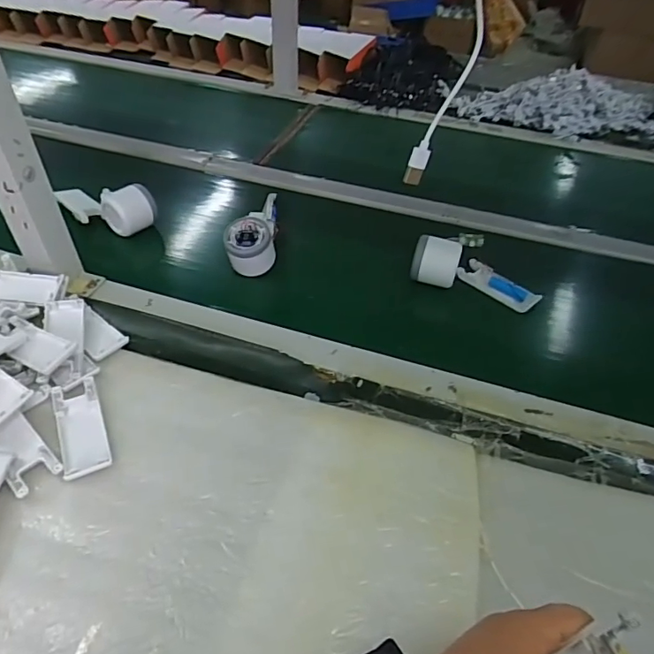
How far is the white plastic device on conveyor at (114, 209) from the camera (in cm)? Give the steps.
Edges: (59, 203), (152, 195)
Physical span ≈ 12.8 cm
Span in the image = √((152 − 59)² + (203 − 195)²) = 93 px
Focal length ≈ 510 px
Depth = focal length × physical span ÷ span in the image = 510 × 12.8 ÷ 93 = 70.2 cm
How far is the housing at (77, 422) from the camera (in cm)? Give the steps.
Edges: (57, 386), (77, 479)
Physical span ≈ 8.7 cm
Span in the image = √((77 − 57)² + (479 − 386)²) = 95 px
Depth = focal length × physical span ÷ span in the image = 510 × 8.7 ÷ 95 = 46.7 cm
